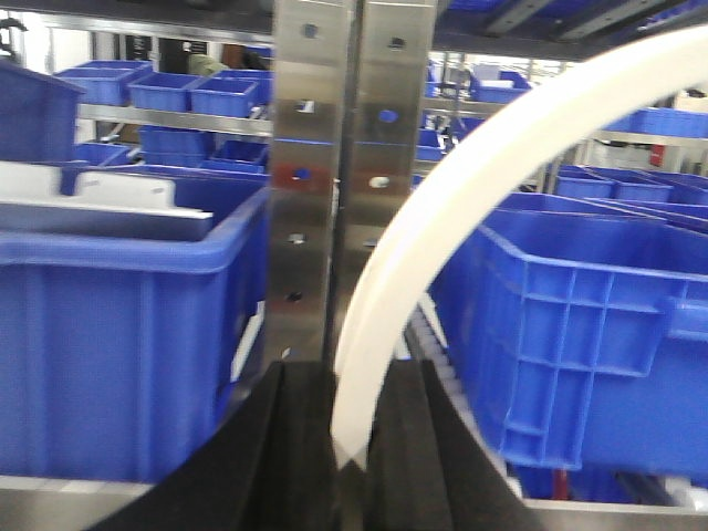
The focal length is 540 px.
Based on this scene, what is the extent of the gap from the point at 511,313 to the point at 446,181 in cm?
35.7

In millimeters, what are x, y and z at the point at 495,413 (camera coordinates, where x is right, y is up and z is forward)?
(126, -142, 454)

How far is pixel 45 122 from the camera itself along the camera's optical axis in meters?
0.854

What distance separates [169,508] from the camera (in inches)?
2.73

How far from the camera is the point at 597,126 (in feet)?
0.301

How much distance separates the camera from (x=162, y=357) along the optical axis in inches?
14.07

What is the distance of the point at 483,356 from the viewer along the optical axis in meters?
0.480

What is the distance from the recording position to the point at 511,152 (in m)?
0.090

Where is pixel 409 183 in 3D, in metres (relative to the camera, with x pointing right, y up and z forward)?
(0.051, 0.044, 0.414)

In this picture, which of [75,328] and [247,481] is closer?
[247,481]

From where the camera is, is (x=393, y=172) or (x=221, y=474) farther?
(x=393, y=172)

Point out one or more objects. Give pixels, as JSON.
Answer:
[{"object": "steel post", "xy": [339, 166]}]

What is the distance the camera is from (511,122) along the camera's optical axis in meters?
0.092

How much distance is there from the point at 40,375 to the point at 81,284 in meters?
0.070

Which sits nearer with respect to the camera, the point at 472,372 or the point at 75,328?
the point at 75,328

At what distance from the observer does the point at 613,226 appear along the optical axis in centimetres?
79.2

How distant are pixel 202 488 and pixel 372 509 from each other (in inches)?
1.01

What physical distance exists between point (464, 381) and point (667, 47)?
49.3cm
